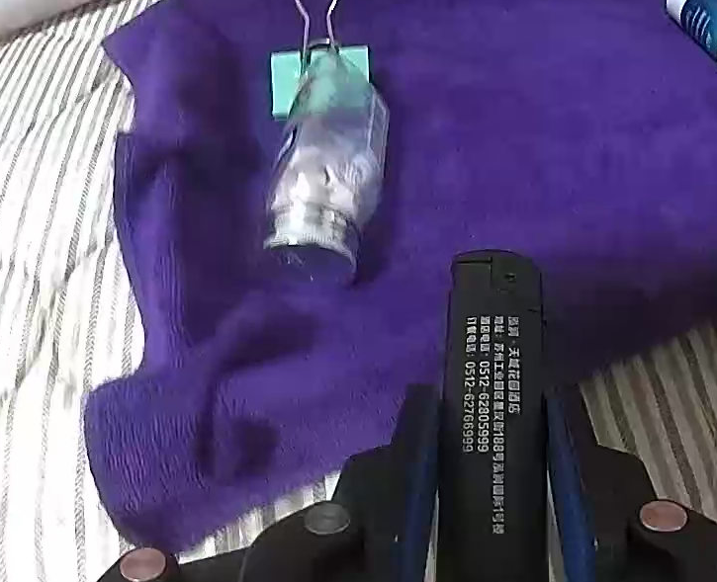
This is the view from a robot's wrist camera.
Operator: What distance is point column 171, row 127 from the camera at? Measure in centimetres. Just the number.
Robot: 19.8
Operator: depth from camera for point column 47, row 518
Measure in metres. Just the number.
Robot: 0.170
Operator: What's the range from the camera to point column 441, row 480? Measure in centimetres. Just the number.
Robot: 10.9
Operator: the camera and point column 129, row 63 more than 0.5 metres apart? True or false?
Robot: false
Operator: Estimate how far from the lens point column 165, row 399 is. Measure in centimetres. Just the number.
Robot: 14.3
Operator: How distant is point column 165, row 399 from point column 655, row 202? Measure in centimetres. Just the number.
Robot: 18.6
